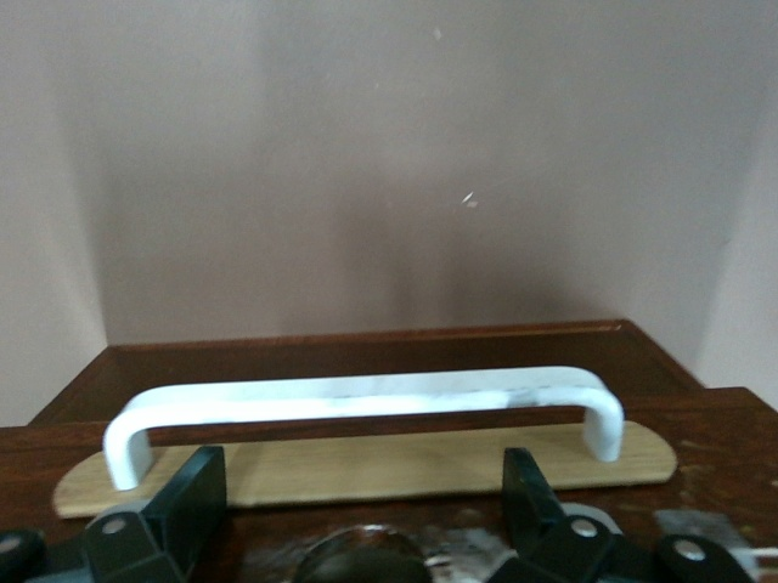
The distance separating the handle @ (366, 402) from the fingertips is 1.6 inches.
